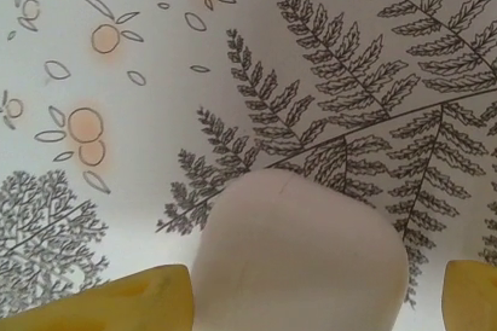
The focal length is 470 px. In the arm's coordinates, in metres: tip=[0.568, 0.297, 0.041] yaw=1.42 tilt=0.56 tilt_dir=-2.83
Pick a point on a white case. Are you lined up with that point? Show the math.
White case: pixel (298, 237)
Spot straight below the gripper: (320, 281)
Error right in the picture ≈ -0.004 m
Error up in the picture ≈ 0.008 m
Picture right, in the arm's axes = (cos(yaw), sin(yaw)) = (cos(1.42), sin(1.42)) = (0.150, 0.989)
Picture up, in the arm's axes = (-sin(yaw), cos(yaw)) = (-0.989, 0.150)
Move = error right × picture right + error up × picture up = -0.004 × (0.150, 0.989) + 0.008 × (-0.989, 0.150) = (-0.009, -0.003) m
Target = tip + move = (0.568, 0.297) + (-0.009, -0.003) = (0.559, 0.294) m
Length of the move = √((-0.009)² + (-0.003)²) = 0.009 m
Lined up (within 0.02 m)? 0.009 < 0.02, so yes
